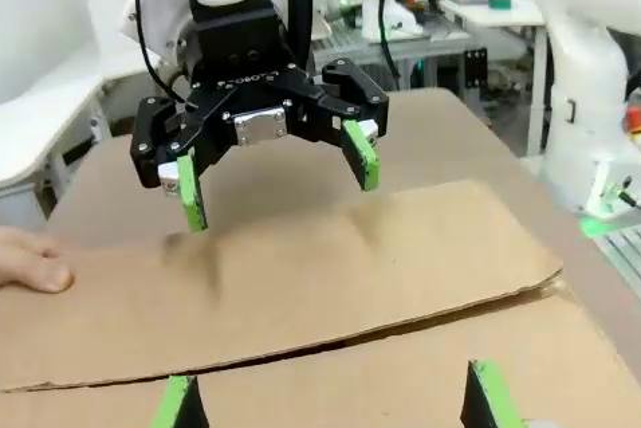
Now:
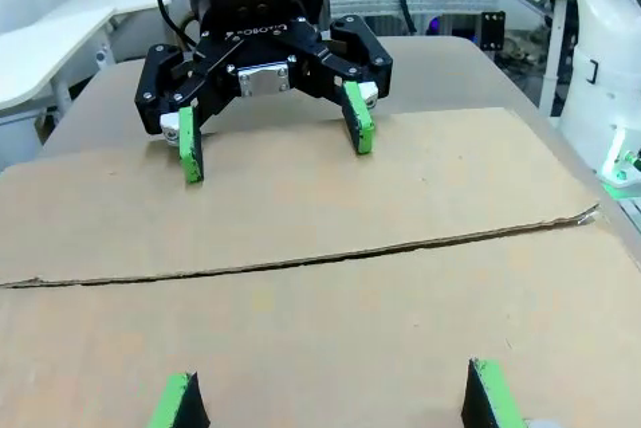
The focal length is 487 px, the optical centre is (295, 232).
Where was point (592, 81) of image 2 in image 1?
[571, 120]
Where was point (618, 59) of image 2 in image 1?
[595, 96]
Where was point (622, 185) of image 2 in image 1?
[609, 219]
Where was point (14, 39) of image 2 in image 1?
[8, 112]
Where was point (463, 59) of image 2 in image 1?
[447, 114]
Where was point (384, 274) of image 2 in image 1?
[363, 362]
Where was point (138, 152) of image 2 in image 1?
[140, 247]
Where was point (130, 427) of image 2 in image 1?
out of view
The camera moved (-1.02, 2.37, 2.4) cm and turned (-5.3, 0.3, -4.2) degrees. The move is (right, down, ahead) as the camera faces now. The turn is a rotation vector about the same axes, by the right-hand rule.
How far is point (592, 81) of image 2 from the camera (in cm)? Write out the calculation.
Same point in image 1: (571, 120)
Lens distortion: too large to triangulate
Estimated depth ≈ 54.6 cm
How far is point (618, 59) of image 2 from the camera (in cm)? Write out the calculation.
Same point in image 1: (595, 96)
Lens distortion: too large to triangulate
Estimated depth ≈ 51.2 cm
